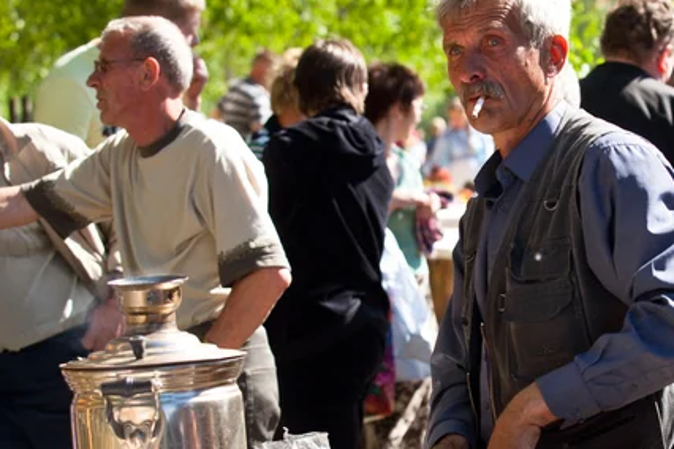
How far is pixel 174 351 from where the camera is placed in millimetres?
4002

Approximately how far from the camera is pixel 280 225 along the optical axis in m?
8.40

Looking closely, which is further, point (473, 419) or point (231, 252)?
point (231, 252)

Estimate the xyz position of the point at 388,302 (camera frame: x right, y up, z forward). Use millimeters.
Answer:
(195, -297, 8756)

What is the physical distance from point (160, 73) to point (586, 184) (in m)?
2.29

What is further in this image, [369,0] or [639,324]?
[369,0]

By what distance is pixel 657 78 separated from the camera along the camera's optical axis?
8.50 meters

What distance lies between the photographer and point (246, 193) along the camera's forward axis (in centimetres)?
611

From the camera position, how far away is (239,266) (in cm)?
601

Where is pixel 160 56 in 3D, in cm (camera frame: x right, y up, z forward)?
(-48, 46, 627)

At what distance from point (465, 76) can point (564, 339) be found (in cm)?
56

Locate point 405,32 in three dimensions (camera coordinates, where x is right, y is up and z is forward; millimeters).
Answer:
(868, 2424, 29131)

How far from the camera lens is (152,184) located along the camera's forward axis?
6.28 metres

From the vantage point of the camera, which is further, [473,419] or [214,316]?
[214,316]

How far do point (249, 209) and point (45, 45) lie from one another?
2471cm

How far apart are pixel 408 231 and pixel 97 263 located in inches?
145

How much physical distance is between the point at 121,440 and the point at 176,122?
8.17 feet

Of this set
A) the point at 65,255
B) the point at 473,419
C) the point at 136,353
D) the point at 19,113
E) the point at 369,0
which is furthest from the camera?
the point at 369,0

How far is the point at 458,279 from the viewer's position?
4.93 m

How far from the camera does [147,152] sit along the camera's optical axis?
6.31 m

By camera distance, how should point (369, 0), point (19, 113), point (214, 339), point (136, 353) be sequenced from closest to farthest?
point (136, 353) → point (214, 339) → point (19, 113) → point (369, 0)

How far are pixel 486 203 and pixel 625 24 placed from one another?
3938 millimetres

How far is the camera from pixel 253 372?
6.68 meters
